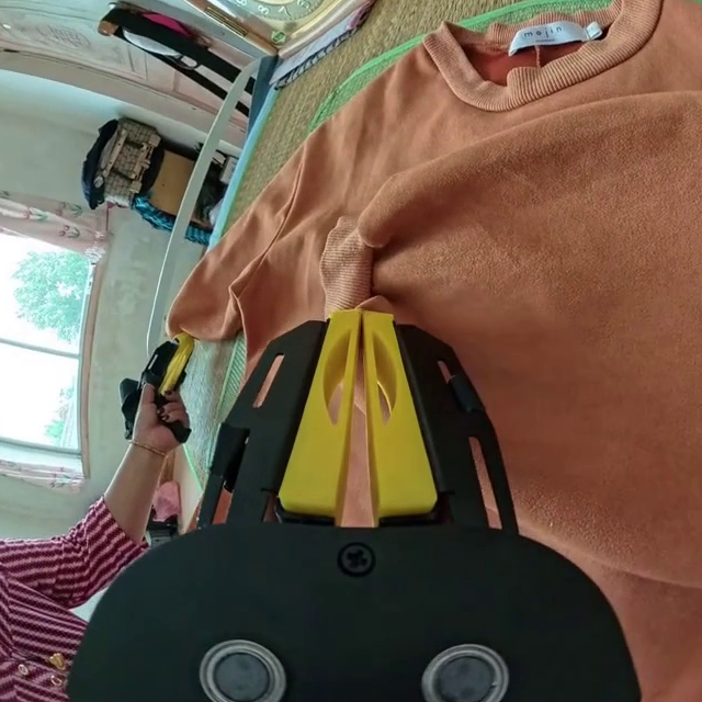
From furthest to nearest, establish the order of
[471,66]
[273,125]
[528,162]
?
[273,125] → [471,66] → [528,162]

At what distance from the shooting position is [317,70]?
0.379 m

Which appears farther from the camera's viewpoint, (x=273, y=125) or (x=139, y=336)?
(x=139, y=336)

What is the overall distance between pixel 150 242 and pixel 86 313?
721 millimetres

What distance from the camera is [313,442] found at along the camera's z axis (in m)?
0.075

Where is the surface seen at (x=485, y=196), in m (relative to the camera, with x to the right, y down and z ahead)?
(0.067, -0.075, 0.130)

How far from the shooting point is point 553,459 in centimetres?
11.6

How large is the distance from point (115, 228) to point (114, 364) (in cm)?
102.8

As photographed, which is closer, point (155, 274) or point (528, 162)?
point (528, 162)

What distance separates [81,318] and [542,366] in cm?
267.9

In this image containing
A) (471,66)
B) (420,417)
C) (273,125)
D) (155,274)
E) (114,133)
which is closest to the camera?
(420,417)

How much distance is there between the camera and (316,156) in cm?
27.3

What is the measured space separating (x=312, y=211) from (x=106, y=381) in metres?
2.568

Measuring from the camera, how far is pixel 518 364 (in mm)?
134

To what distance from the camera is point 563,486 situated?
0.110m

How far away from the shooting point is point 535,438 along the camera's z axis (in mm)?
124

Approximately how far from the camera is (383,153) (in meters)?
0.226

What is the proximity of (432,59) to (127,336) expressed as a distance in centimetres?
250.5

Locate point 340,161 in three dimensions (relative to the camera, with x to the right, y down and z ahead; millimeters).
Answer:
(-10, -181, 259)

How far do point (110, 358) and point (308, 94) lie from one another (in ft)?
7.907

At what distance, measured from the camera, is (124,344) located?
1.957m

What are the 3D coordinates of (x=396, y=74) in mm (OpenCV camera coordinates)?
(42, -246, 201)

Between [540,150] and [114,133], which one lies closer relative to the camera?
[540,150]
